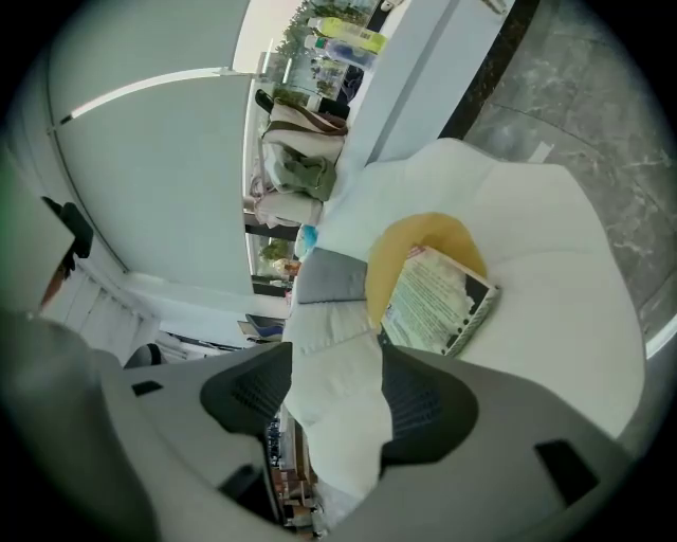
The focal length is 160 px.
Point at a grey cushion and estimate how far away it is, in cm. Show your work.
Position in the image: (332, 276)
Endpoints: (331, 251), (331, 302)
Apparent size = 302 - 251 = 51 px
True size ≈ 19.5 cm
Distance from the camera = focal length · true size / apparent size = 160 · 19.5 / 51 = 61.2 cm
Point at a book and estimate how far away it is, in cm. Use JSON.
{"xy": [434, 303], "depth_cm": 21.5}
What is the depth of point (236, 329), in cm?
192.4
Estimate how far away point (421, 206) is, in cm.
30.7
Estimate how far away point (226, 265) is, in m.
1.15
